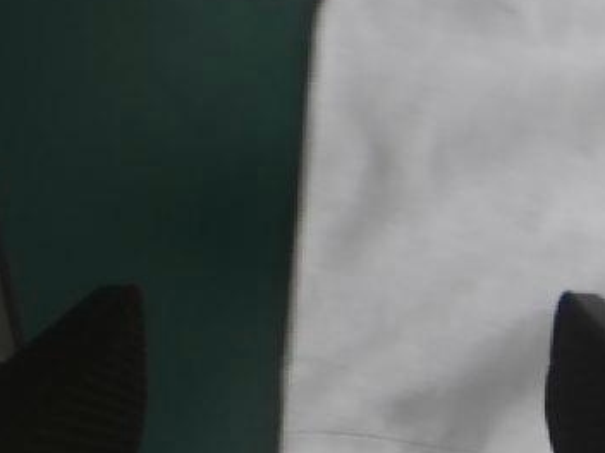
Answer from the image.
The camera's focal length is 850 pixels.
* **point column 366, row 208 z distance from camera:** 18.6 centimetres
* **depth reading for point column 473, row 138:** 18.1 centimetres
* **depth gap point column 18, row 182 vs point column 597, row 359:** 8.9 centimetres
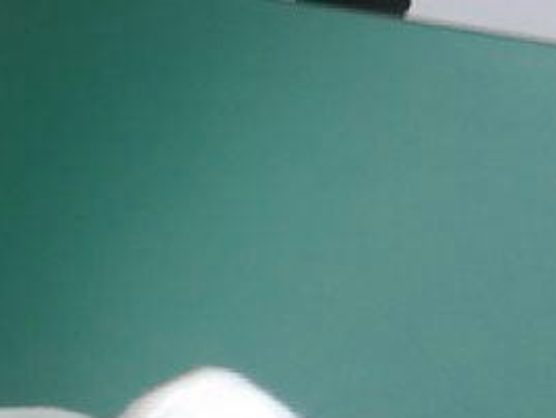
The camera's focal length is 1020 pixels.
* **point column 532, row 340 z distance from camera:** 46.4 centimetres
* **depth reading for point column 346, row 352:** 45.5 centimetres
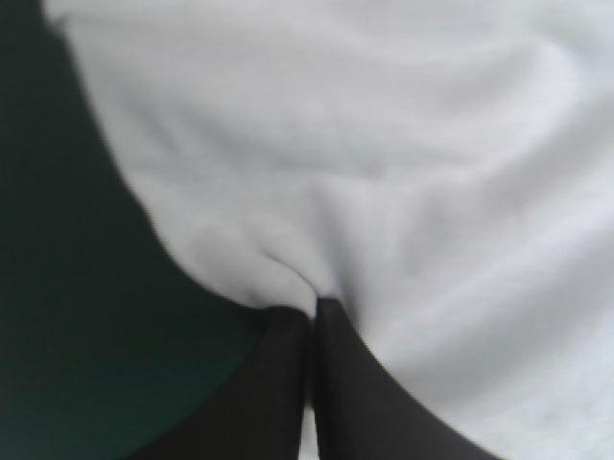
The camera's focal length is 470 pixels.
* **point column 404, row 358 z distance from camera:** 11.7 centimetres
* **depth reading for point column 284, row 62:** 8.8 centimetres
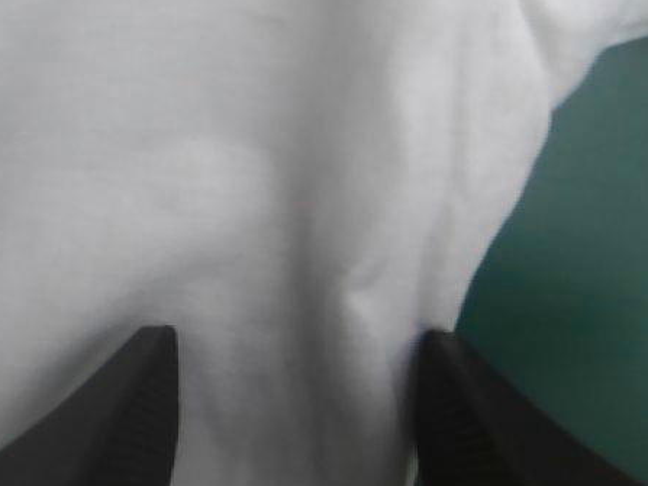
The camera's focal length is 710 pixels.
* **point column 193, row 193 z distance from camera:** 11.1 centimetres
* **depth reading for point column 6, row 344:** 11.5 centimetres
